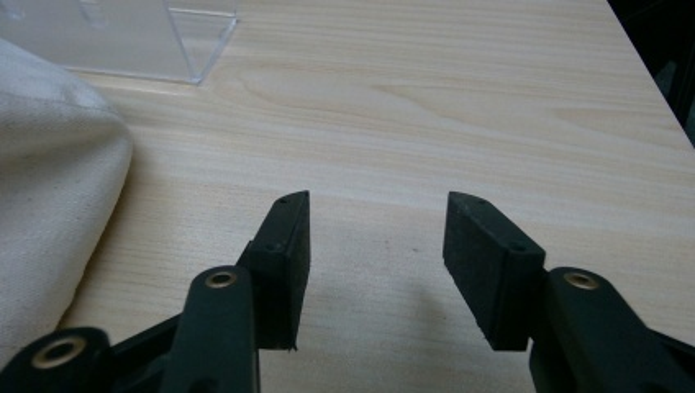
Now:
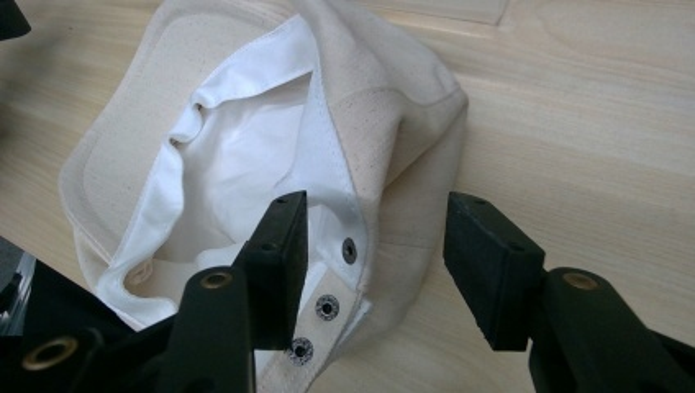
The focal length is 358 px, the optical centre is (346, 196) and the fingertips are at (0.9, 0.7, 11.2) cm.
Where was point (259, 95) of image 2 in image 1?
out of view
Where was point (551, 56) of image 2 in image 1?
[250, 108]
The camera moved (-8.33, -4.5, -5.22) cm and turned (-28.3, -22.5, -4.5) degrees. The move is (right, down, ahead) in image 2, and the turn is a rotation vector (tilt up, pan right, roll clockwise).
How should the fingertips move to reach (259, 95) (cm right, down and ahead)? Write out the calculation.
Match in image 1: out of view, so can't triangulate
Depth by eye ~ 21.8 cm
Right of the camera = (x - centre x) * depth / focal length = (259 - 346) * 21.8 / 358 = -5.3 cm
Down from the camera = (y - centre y) * depth / focal length = (95 - 196) * 21.8 / 358 = -6.2 cm
Offset = (right, down, depth) - fingertips = (-5.3, -6.2, 21.8) - (0.9, 0.7, 11.2) = (-6.2, -6.9, 10.6) cm
Between the fingers? no
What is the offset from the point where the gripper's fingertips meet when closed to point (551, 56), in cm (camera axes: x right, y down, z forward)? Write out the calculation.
Match in image 1: (250, 108)
Lens distortion: small
Corrected for the turn = (250, 108) rotated by (28.3, 22.5, 4.5) degrees = (407, -127)
Disparity in y = -127 - 56 = -183 px
Pixels from centre = -127 - 196 = -323 px
Depth = (focal length * move down - pixels from centre * move ahead) / disparity = (358 * (-4.5) - (-323) * (-5.22)) / (-183) = (-1611 - 1686.06) / (-183) = -3297.06 / (-183) = 18.0 cm
Right of the camera = (x - centre x) * depth / focal length = (551 - 346) * 18.0 / 358 = 10.3 cm
Down from the camera = (y - centre y) * depth / focal length = (56 - 196) * 18.0 / 358 = -7.0 cm
Offset = (right, down, depth) - fingertips = (10.3, -7.0, 18.0) - (0.9, 0.7, 11.2) = (9.4, -7.7, 6.8) cm
Between the fingers? no
